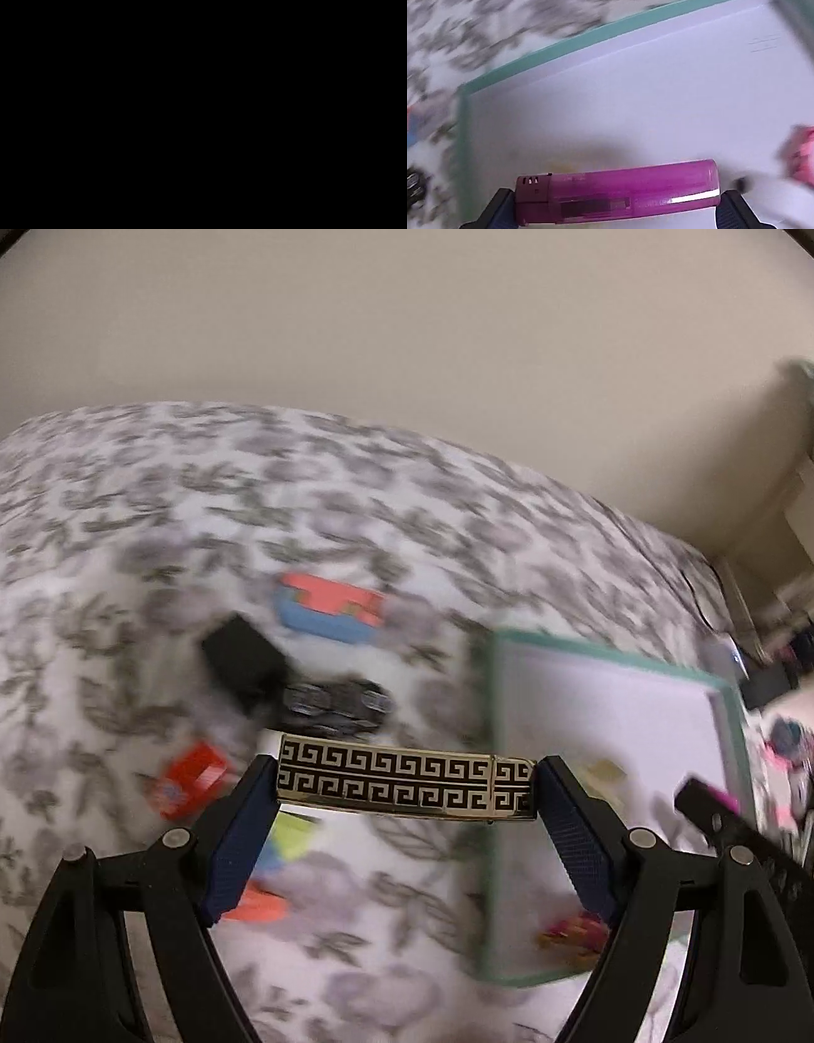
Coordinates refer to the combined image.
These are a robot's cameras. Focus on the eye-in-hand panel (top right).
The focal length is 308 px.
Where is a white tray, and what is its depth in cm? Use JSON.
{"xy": [619, 24], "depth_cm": 23.0}
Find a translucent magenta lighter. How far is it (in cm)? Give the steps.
Location: (617, 191)
Edge pixels: (614, 169), (618, 219)
Apparent size = sqrt((618 - 614)**2 + (219 - 169)**2) = 50 px
Actual size ~ 2.0 cm
Depth = focal length * actual size / apparent size = 308 * 2.0 / 50 = 12.3 cm
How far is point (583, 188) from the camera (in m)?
0.113
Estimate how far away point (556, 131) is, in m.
0.231
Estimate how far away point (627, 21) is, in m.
0.229
